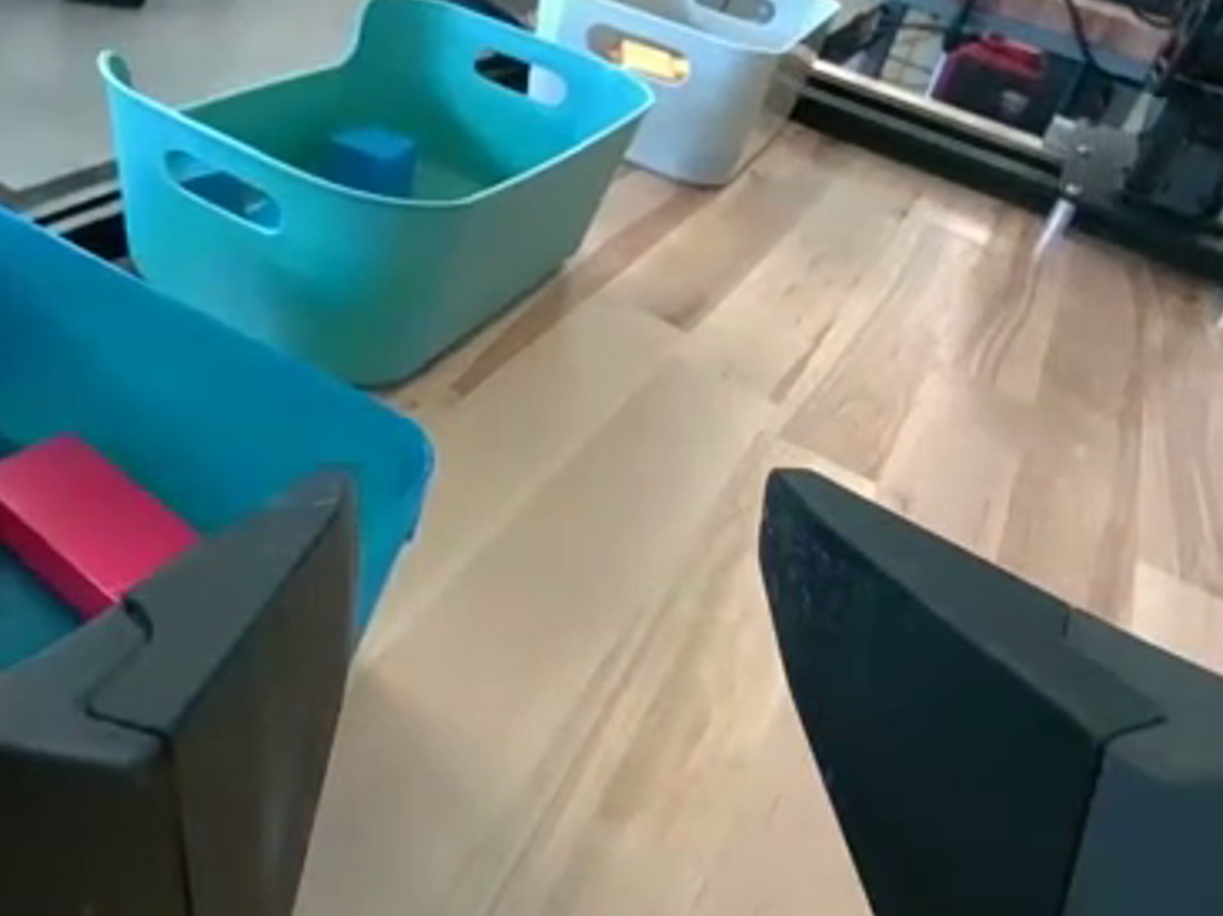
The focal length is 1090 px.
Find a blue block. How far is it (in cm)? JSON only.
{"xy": [365, 152], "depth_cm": 45.0}
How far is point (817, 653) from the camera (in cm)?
9.3
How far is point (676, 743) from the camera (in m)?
0.266
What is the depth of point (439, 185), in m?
0.497
